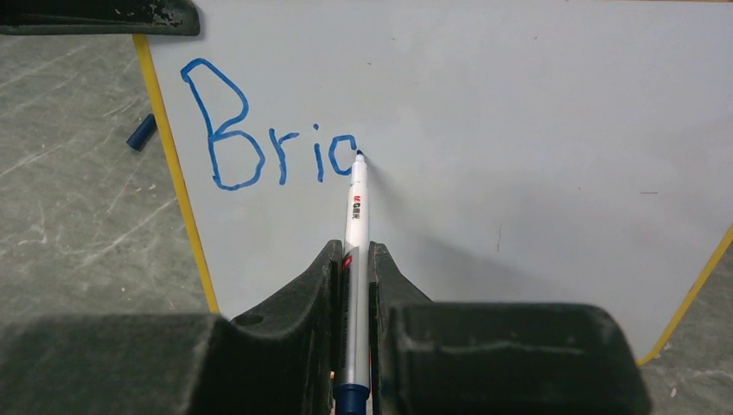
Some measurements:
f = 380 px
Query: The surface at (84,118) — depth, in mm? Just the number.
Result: 404
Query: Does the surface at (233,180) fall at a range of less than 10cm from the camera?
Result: No
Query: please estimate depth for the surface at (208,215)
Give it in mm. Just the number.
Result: 223
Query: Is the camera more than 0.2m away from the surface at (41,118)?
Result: Yes
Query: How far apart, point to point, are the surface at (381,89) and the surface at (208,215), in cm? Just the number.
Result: 12.6
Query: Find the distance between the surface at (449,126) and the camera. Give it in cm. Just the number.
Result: 19.9
